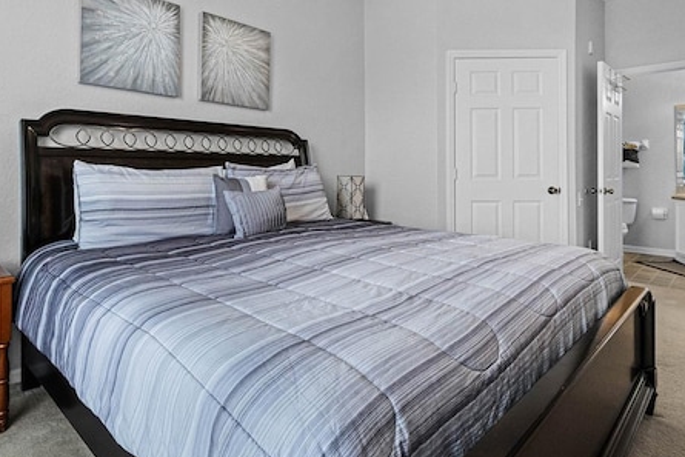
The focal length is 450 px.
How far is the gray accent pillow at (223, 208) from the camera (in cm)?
241.4
